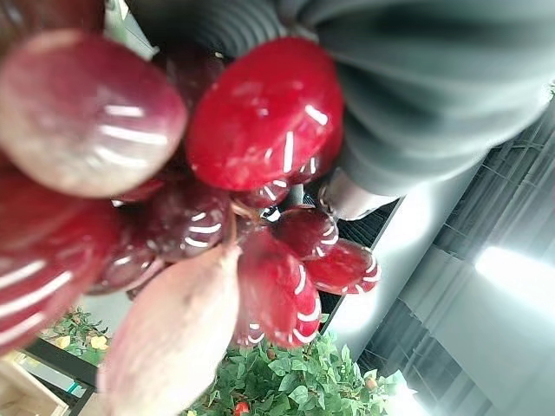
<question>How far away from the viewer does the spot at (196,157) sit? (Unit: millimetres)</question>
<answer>In camera coordinates, the spot at (196,157) has a depth of 65 millimetres.</answer>
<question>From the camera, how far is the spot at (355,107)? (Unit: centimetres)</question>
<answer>The spot at (355,107) appears at a camera distance of 6.2 centimetres.</answer>
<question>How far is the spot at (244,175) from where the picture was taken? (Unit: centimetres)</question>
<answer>The spot at (244,175) is at a depth of 6.5 centimetres.</answer>
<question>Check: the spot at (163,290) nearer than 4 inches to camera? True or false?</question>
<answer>true</answer>
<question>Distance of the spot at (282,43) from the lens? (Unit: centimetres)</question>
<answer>The spot at (282,43) sits 6.1 centimetres from the camera.</answer>
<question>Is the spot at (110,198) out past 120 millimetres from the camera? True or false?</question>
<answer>false</answer>
